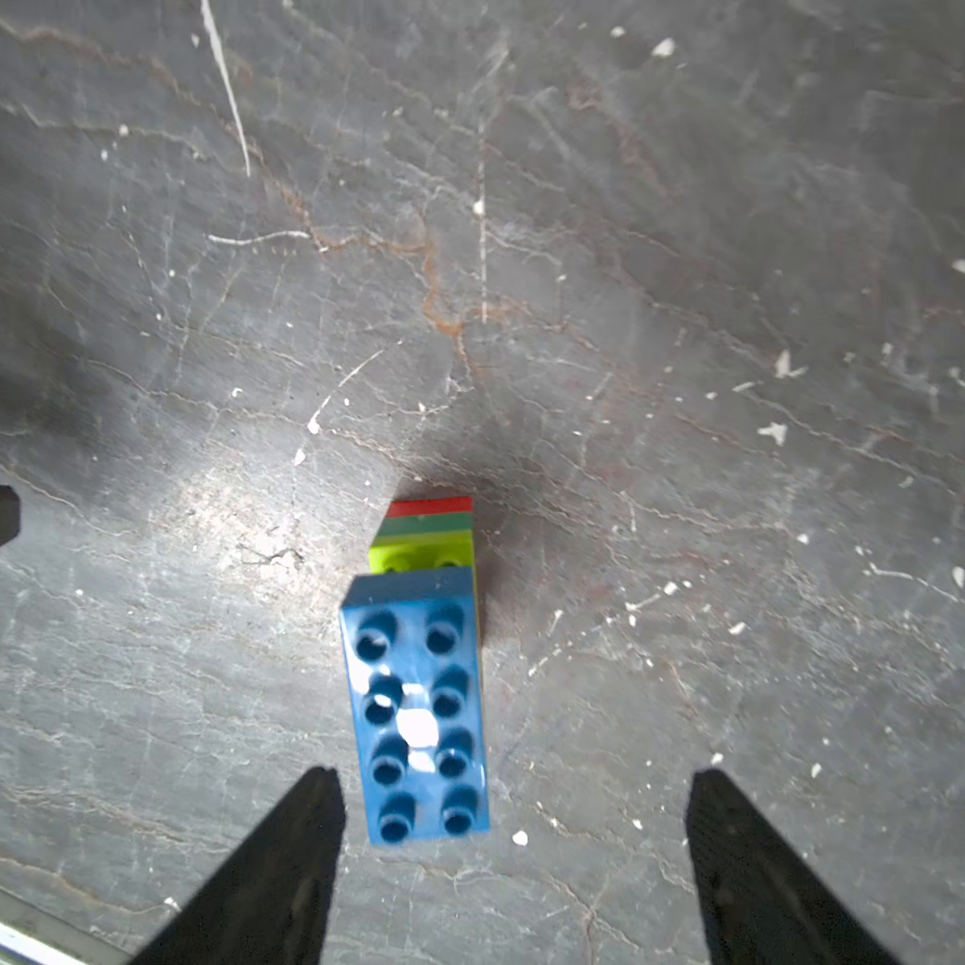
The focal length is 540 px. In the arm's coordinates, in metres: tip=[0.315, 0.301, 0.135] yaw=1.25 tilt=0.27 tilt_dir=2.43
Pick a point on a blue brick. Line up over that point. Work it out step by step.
Blue brick: pixel (409, 614)
Where the gripper would land: (496, 547)
Offset right in the picture ≈ -0.025 m
Offset up in the picture ≈ 0.014 m (measured parallel to the ground, though from here the point appears below the landing spot)
Picture right, in the arm's axes = (cos(yaw), sin(yaw)) = (cos(1.25), sin(1.25)) = (0.315, 0.949)
Picture up, in the arm's axes = (-sin(yaw), cos(yaw)) = (-0.949, 0.315)
Move = offset right × picture right + offset up × picture up = -0.025 × (0.315, 0.949) + 0.014 × (-0.949, 0.315) = (-0.021, -0.019) m
Target = tip + move = (0.315, 0.301) + (-0.021, -0.019) = (0.294, 0.282) m
Length of the move = √((-0.021)² + (-0.019)²) = 0.028 m
Lined up before moving (within 0.02 m)? 0.028 ≥ 0.02, so no
